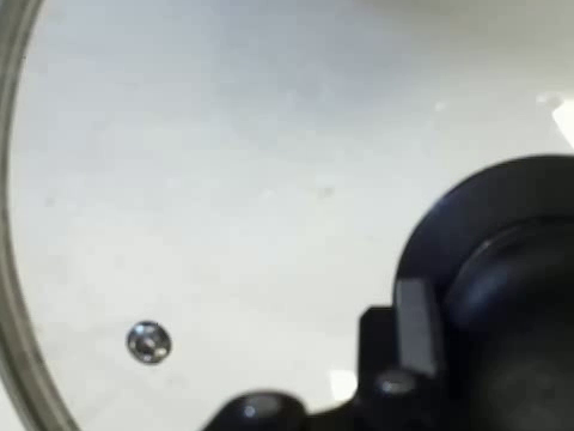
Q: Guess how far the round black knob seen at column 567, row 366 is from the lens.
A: From where the picture was taken, the round black knob seen at column 567, row 366 is about 14.7 cm away.
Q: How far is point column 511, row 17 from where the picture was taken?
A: From the lens, point column 511, row 17 is about 40.4 cm away.
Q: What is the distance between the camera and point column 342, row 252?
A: In camera coordinates, point column 342, row 252 has a depth of 44.4 cm.
